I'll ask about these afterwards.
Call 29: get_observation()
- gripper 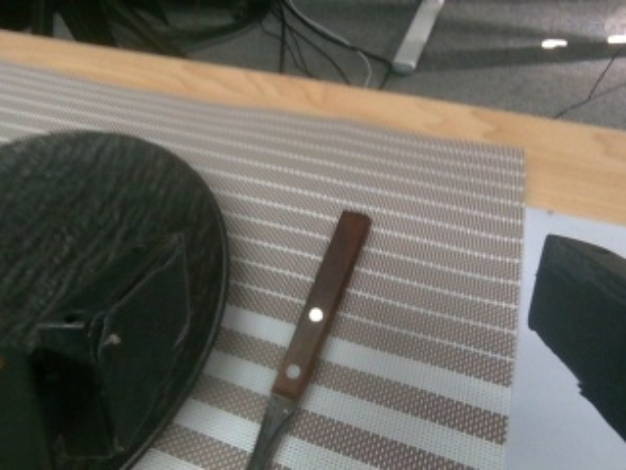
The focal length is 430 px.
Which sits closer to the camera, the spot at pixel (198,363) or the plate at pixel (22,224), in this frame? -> spot at pixel (198,363)
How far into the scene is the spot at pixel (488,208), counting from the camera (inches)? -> 9.0
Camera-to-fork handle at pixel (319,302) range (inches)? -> 7.7
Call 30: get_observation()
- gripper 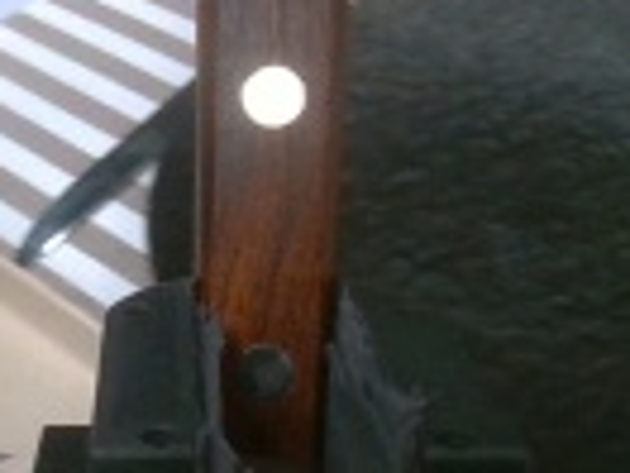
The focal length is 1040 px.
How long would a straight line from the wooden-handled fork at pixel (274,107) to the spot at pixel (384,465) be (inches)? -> 1.2
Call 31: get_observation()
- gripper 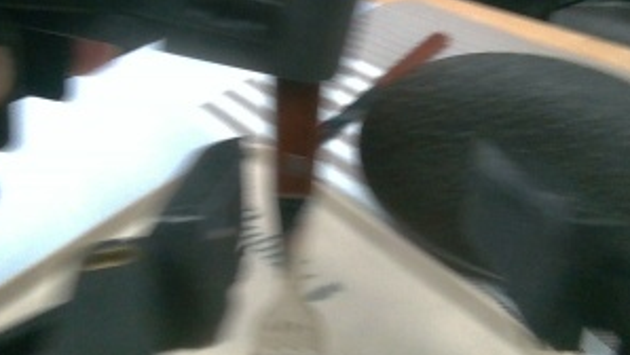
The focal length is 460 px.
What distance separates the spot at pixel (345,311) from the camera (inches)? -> 9.3
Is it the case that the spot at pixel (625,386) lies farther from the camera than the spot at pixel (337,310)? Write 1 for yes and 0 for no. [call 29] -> 0
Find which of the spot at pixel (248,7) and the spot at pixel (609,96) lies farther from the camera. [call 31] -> spot at pixel (609,96)
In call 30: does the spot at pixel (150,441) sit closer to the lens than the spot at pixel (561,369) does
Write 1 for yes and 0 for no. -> 1
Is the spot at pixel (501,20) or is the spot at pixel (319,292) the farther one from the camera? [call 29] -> spot at pixel (501,20)
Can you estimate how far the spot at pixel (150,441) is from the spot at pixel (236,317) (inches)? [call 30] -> 0.7
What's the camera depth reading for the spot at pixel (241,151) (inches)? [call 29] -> 10.6
